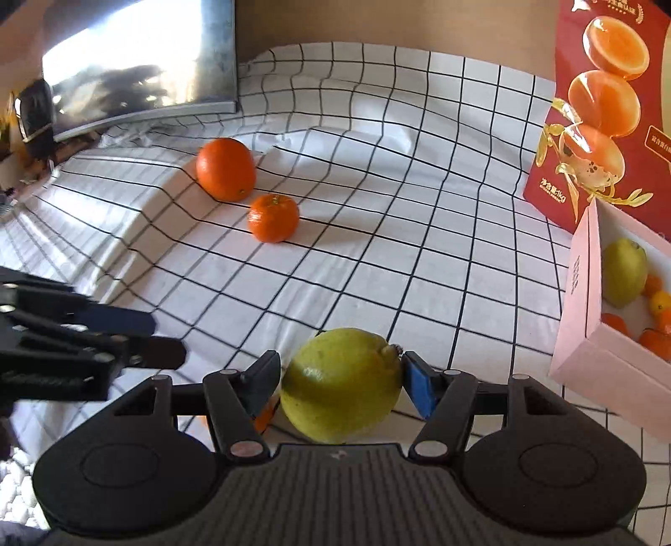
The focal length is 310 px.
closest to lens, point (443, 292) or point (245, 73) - point (443, 292)
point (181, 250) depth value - 11.6 inches
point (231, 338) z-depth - 8.7 inches
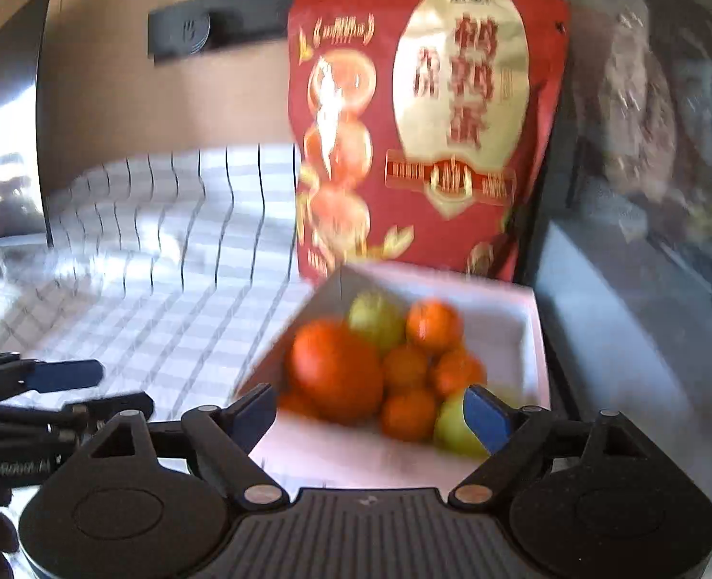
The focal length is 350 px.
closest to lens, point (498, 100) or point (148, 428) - point (148, 428)
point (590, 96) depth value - 10.1 inches
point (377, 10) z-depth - 10.0 inches
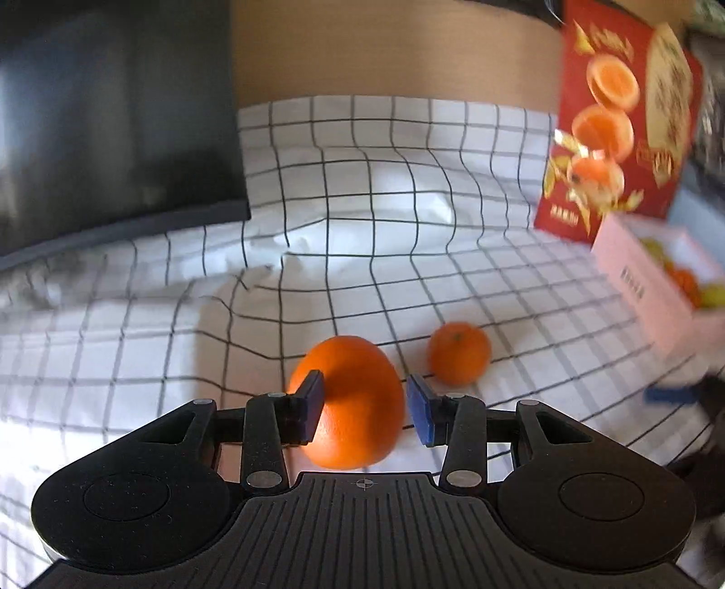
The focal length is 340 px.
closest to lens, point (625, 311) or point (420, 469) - point (420, 469)
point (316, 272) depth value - 13.3 inches
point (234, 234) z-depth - 13.2 inches
